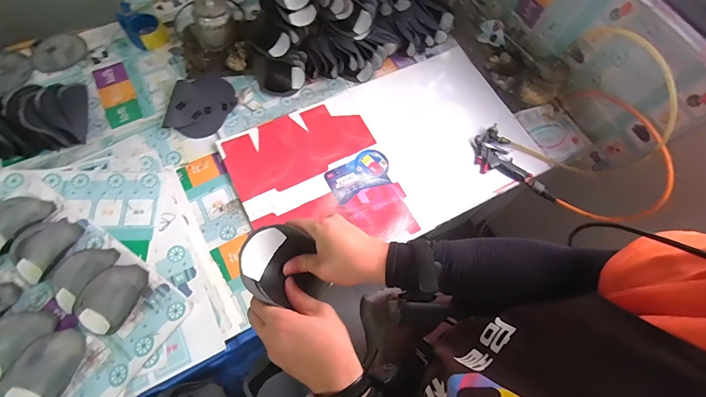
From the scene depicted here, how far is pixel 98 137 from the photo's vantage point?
3.062ft

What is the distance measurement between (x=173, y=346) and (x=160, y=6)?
1081mm

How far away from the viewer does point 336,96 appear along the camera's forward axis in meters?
1.042

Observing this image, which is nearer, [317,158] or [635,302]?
[635,302]

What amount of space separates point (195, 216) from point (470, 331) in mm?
709

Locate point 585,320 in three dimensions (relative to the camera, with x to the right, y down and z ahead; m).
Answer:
(0.194, 0.102, 0.286)

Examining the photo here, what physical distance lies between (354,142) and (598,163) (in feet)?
2.482

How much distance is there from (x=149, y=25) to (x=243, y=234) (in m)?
0.763

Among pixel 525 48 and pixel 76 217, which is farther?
pixel 525 48

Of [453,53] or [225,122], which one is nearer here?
[225,122]

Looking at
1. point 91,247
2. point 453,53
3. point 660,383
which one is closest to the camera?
point 660,383

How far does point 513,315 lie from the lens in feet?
1.191

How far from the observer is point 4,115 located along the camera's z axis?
0.821m

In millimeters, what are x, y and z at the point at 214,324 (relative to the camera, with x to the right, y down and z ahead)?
(-303, 276, 750)

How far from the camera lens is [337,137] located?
3.148 feet

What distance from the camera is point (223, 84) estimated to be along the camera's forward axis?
960 millimetres

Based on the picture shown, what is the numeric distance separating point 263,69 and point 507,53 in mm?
792

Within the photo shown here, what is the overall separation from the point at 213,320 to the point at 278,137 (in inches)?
19.17

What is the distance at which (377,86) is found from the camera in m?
1.077

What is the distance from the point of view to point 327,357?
36.7 centimetres

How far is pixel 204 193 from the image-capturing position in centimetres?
87.6

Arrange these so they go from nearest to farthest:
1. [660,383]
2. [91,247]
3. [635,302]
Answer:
[660,383], [635,302], [91,247]

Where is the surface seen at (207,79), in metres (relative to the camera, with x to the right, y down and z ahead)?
(-0.414, -0.338, 0.974)
